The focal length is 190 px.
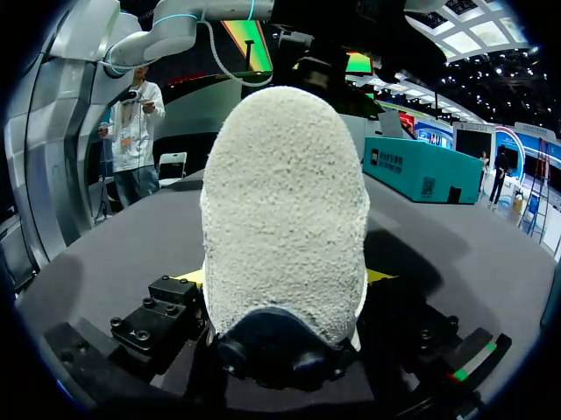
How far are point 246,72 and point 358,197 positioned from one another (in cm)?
287.7

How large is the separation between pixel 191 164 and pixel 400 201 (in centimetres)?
250.9

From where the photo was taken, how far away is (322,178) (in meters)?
0.066

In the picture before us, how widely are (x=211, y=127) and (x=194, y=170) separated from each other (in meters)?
0.688

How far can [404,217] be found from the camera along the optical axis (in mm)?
277

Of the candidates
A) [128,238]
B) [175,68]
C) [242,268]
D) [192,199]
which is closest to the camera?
[242,268]

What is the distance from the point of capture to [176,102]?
7.628 ft

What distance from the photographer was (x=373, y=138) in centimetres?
56.3

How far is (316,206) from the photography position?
0.065 meters

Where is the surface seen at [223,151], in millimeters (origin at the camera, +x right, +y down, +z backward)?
(-22, -19, -67)

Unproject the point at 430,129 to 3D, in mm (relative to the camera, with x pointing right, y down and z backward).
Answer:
(5936, -2894, -5239)

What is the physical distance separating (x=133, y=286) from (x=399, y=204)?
449mm

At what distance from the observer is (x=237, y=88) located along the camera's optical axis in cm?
225.3

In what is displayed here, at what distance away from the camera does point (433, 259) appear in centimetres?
16.0

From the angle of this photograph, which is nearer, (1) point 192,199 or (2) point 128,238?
(2) point 128,238

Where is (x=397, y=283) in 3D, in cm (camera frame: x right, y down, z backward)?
(5.6, 3.9, -7.1)

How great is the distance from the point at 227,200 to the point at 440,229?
33.0cm

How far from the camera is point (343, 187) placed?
6.7 centimetres

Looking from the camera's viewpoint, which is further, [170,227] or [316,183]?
[170,227]

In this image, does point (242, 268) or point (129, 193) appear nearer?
point (242, 268)

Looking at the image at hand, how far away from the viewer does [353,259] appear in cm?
6.6

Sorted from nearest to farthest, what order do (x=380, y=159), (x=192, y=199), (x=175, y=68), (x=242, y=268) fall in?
(x=242, y=268) < (x=192, y=199) < (x=380, y=159) < (x=175, y=68)
